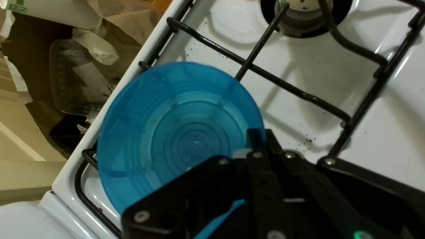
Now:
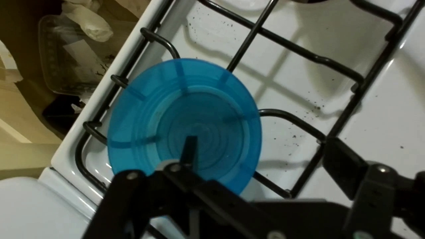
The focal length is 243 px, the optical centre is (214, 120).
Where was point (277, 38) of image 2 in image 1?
[266, 74]
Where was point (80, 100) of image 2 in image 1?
[86, 120]
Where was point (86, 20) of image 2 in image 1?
[94, 45]
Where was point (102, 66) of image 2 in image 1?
[108, 88]
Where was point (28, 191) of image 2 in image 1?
[28, 216]
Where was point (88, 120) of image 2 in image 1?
[87, 147]
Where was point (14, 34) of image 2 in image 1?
[26, 58]
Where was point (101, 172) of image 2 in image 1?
[99, 198]
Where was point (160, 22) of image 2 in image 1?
[159, 54]
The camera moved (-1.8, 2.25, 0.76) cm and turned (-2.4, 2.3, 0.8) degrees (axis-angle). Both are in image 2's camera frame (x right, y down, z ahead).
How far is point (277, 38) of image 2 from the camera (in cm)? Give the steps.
Match in image 1: (266, 74)
Lens distortion: small
Corrected for the turn = (266, 74) rotated by (2.4, -2.3, -0.8) degrees = (256, 63)
Shift in y = 63 - 38 = 25 px
Pixels from centre = 63 - 120 = -57 px
Depth = (focal length × move down - pixels from centre × move ahead) / shift = (243 × 2.25 - (-57) × 0.76) / 25 = (546.75 - (-43.32)) / 25 = 590.07 / 25 = 23.6 cm
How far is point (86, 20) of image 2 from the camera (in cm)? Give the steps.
Match in image 1: (94, 45)
Lens distortion: small
Corrected for the turn = (94, 45) rotated by (2.4, -2.3, -0.8) degrees = (79, 34)
Shift in y = 34 - 20 = 14 px
Pixels from centre = 34 - 120 = -86 px
Depth = (focal length × move down - pixels from centre × move ahead) / shift = (243 × 2.25 - (-86) × 0.76) / 14 = (546.75 - (-65.36)) / 14 = 612.11 / 14 = 43.7 cm
